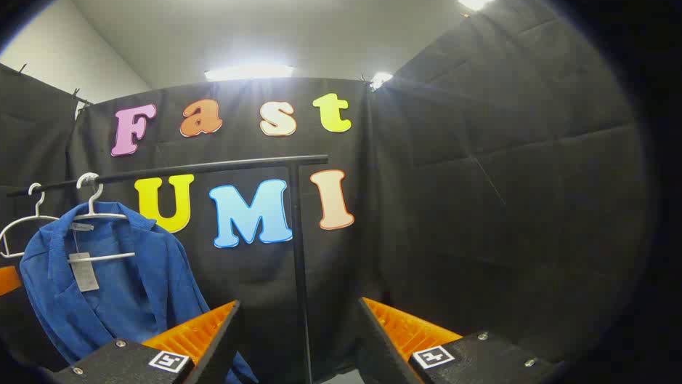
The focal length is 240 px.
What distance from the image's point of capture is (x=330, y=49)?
225.2 centimetres

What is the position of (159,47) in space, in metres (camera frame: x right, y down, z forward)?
(-1.846, -1.864, 1.445)

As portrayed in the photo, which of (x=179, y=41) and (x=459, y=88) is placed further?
(x=179, y=41)

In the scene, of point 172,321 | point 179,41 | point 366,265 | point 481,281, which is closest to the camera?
point 172,321

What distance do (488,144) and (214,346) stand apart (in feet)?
2.648

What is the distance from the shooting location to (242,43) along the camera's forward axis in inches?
74.01

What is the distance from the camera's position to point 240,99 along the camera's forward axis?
1054 mm

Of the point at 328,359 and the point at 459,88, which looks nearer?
the point at 459,88

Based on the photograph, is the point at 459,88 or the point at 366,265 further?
the point at 366,265

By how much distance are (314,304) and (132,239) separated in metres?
0.817

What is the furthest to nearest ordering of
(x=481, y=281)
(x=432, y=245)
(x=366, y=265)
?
(x=366, y=265) → (x=432, y=245) → (x=481, y=281)

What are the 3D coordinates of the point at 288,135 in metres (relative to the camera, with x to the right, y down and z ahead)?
(-0.246, -0.312, 1.077)

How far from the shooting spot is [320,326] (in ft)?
2.970

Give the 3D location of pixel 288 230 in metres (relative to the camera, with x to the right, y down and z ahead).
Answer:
(-0.216, 0.182, 0.943)

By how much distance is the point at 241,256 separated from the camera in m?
0.844

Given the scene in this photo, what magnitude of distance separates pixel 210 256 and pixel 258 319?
368 mm

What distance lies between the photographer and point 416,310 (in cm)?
80.1

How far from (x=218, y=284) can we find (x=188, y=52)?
2712 millimetres

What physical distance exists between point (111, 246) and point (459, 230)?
958 mm

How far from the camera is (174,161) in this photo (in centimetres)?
88.6

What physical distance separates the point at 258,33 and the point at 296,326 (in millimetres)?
2797

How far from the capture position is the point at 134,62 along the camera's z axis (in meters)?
1.447

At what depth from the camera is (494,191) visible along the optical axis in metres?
0.599
